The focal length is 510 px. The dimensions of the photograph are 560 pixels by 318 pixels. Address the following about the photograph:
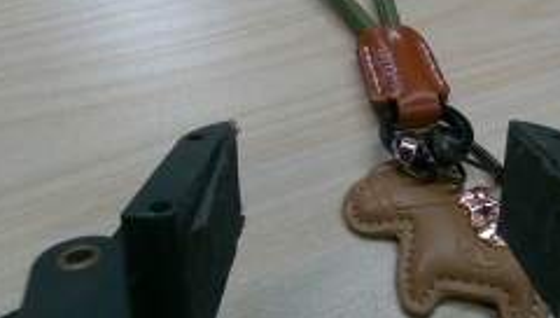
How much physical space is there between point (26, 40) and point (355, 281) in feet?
0.465

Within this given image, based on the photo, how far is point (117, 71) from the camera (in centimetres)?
17.4

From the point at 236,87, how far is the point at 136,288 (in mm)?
105

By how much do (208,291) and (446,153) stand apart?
8.0 centimetres

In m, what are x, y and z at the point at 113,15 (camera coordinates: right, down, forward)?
(-0.062, -0.054, 0.193)

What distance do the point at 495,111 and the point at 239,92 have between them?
84 mm

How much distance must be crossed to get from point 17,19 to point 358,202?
0.144 metres

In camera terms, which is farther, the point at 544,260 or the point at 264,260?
the point at 264,260

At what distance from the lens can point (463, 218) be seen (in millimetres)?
127

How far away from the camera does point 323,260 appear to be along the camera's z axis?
0.424ft

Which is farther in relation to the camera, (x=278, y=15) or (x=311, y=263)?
(x=278, y=15)

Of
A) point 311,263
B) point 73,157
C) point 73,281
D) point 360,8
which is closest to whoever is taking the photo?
point 73,281

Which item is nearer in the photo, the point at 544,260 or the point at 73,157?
the point at 544,260

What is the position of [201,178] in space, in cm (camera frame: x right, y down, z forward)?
(-1.2, 0.3, 7.9)

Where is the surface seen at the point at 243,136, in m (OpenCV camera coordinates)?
(-0.010, -0.007, 0.154)

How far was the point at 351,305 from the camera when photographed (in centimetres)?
12.2

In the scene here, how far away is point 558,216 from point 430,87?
0.080 metres

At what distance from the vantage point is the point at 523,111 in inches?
6.24

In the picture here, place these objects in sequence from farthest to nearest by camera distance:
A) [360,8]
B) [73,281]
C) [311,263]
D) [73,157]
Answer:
[360,8] → [73,157] → [311,263] → [73,281]

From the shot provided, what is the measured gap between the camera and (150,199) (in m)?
0.072

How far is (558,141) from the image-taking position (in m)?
0.084

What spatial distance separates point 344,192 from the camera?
0.464 ft

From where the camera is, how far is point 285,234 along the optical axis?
134 millimetres
